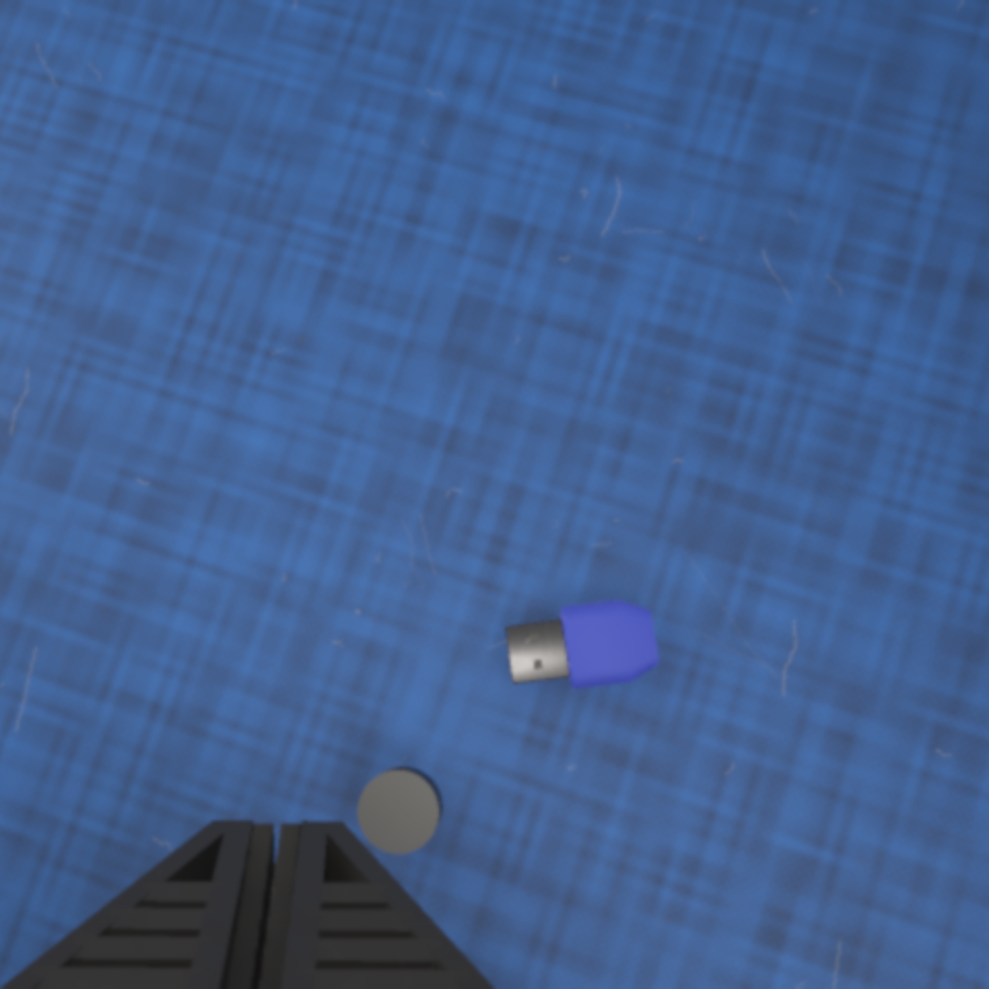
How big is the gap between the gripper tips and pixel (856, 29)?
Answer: Close to 23.4 cm.
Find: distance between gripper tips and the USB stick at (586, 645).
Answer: It's 12.8 cm.
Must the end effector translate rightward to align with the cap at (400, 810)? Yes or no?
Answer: yes
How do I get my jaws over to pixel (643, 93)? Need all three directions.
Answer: I'd say 7.1 cm right, 7.0 cm up and 18.1 cm forward.
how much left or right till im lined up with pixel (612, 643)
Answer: My estimate is 5.8 cm right.
